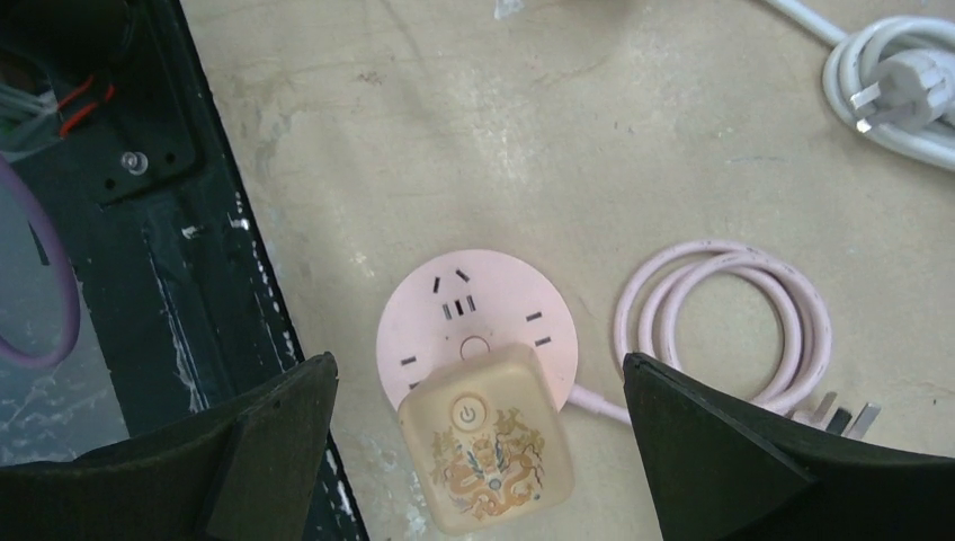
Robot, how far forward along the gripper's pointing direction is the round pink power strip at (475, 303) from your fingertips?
2.9 in
